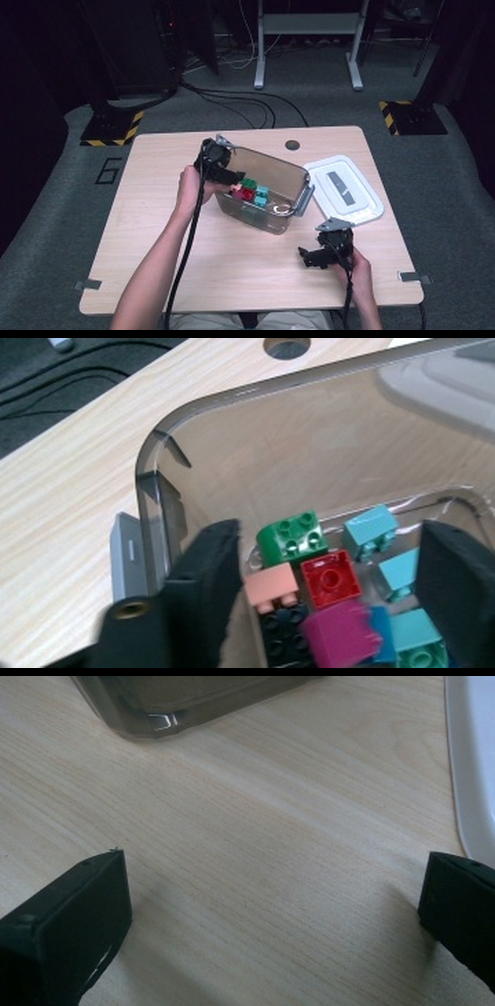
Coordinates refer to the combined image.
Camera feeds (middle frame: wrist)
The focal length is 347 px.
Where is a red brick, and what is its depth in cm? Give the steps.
Pixel: (328, 578)
Edges: (306, 585), (353, 571)
Apparent span = √((353 - 306)² + (585 - 571)²) = 49 px
True span ≈ 3.2 cm
Distance from the camera = focal length × true span / apparent span = 347 × 3.2 / 49 = 22.7 cm
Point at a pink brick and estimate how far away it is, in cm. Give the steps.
Pixel: (271, 583)
Edges: (248, 596), (295, 581)
Apparent span = √((295 - 248)² + (596 - 581)²) = 49 px
True span ≈ 3.1 cm
Distance from the camera = focal length × true span / apparent span = 347 × 3.1 / 49 = 22.0 cm
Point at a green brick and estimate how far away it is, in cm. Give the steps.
Pixel: (295, 533)
Edges: (259, 552), (322, 531)
Apparent span = √((322 - 259)² + (552 - 531)²) = 66 px
True span ≈ 4.6 cm
Distance from the camera = focal length × true span / apparent span = 347 × 4.6 / 66 = 24.2 cm
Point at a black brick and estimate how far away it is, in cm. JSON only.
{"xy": [287, 635], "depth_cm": 21.8}
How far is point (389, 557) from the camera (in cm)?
25.4
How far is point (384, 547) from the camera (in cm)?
24.3
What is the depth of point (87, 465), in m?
0.309
